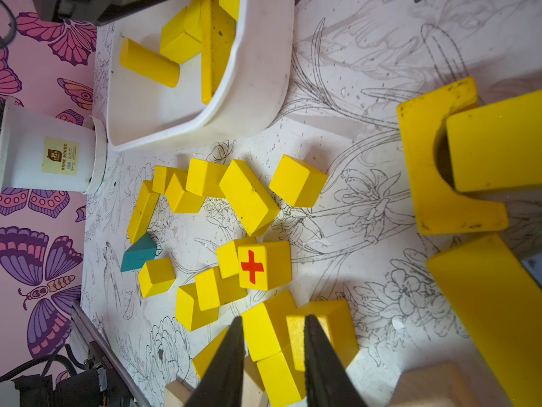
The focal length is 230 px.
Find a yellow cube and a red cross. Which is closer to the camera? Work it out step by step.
Yellow cube: pixel (252, 204), depth ~ 18.6 cm
Red cross: pixel (255, 267), depth ~ 16.1 cm
Depths: 16.1 < 18.6
Closer: red cross
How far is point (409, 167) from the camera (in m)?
0.105
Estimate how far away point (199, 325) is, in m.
0.215
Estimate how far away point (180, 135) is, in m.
0.167
